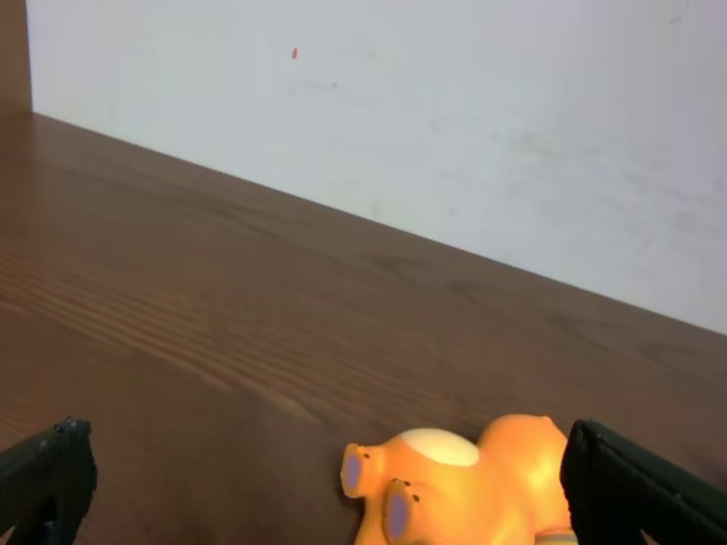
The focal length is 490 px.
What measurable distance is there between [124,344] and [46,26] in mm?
529

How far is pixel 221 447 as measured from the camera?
28.6 cm

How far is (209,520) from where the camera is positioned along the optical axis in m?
0.246

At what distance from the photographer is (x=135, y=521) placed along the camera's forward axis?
0.234 meters

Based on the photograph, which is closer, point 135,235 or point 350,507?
point 350,507

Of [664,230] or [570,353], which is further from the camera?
[664,230]

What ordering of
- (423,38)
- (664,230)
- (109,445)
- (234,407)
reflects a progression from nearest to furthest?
(109,445) < (234,407) < (423,38) < (664,230)

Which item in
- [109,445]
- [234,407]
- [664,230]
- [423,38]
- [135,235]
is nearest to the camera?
[109,445]

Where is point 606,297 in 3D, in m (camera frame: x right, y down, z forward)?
(0.293, 0.030, 0.622)

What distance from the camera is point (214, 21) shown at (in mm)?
571

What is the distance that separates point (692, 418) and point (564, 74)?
349 millimetres

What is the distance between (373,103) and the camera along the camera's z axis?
57.6 cm

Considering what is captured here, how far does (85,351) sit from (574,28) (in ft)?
1.749

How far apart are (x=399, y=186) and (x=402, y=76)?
12.8 centimetres

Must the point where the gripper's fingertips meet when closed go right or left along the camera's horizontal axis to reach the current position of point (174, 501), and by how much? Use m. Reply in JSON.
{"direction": "left", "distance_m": 0.090}

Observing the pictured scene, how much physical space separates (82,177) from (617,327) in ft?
2.029

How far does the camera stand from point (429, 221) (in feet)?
2.052

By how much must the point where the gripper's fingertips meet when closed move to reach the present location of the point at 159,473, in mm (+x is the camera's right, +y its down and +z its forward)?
(-103, 76, 165)

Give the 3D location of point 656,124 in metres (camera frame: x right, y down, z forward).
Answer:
(0.302, -0.153, 0.533)

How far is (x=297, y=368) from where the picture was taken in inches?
14.30

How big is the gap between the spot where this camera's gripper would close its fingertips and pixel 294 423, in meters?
0.235

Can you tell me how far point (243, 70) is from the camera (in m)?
0.588

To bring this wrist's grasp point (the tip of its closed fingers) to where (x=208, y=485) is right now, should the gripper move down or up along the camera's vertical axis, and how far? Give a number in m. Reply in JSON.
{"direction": "down", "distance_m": 0.083}

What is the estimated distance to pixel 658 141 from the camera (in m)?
0.539

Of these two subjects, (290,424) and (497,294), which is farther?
(497,294)

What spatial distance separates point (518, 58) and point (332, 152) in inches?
9.04

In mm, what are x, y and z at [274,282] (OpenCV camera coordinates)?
(-84, 9, 458)
